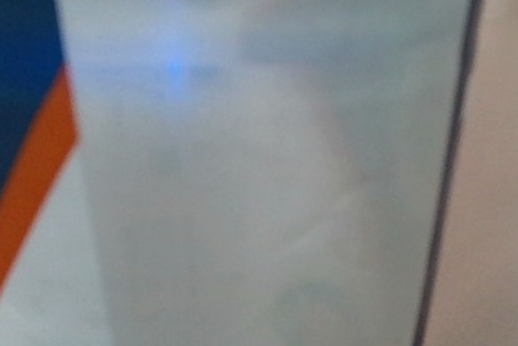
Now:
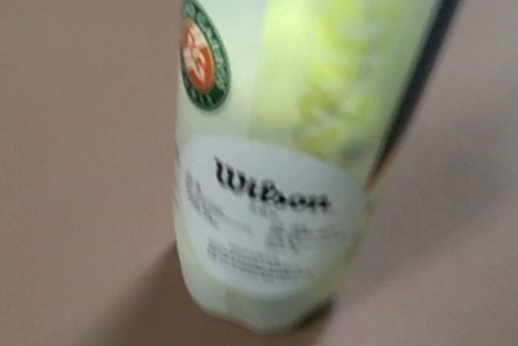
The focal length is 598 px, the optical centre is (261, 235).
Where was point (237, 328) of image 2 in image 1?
out of view
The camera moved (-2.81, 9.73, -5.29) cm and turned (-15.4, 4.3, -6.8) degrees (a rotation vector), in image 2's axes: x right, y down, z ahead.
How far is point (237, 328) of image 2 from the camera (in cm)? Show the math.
Same point in image 1: out of view, so can't triangulate
Depth ~ 23.7 cm
